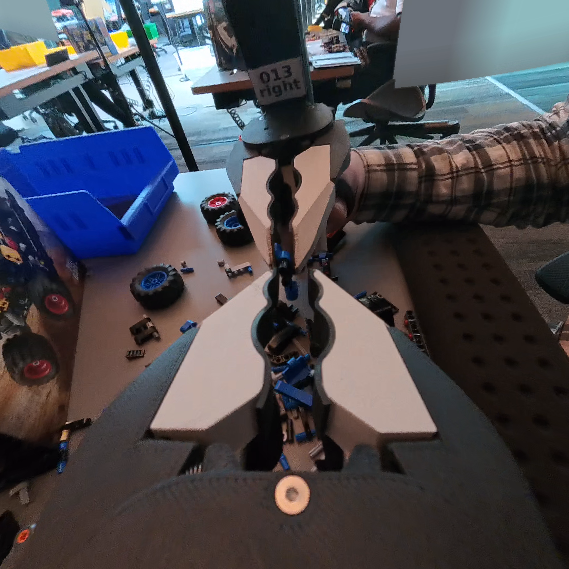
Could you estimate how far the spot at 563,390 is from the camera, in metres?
0.180 m.
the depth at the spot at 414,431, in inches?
2.4 in.
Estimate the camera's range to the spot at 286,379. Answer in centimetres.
23.1 cm.
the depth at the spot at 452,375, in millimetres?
202 mm.
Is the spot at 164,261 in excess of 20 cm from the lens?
Yes.
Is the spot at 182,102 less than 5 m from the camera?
Yes.
